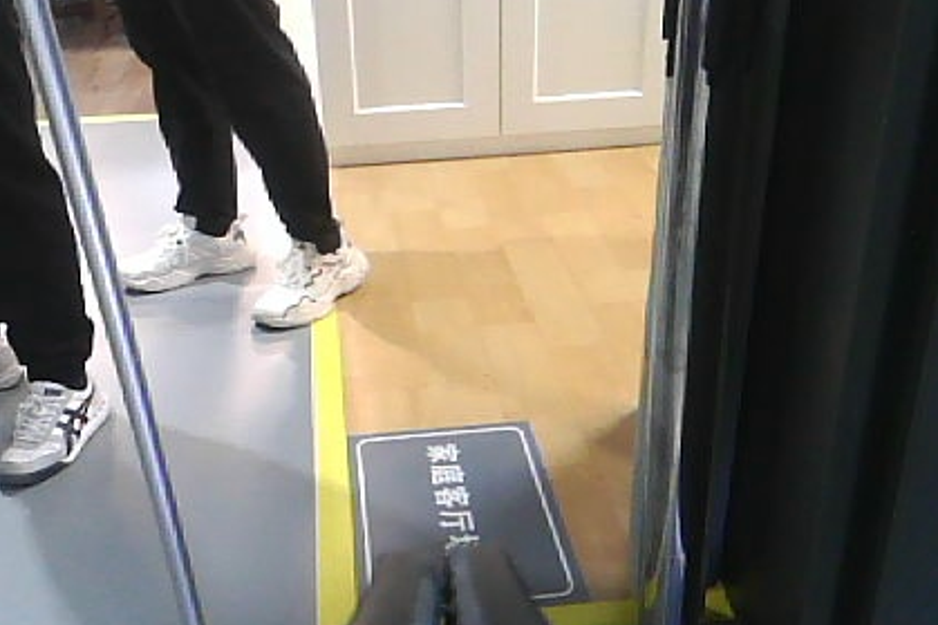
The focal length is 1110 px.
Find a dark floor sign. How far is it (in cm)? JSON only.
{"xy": [435, 487], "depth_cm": 173.6}
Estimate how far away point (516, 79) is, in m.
3.027
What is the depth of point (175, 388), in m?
2.053
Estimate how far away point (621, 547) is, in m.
1.588
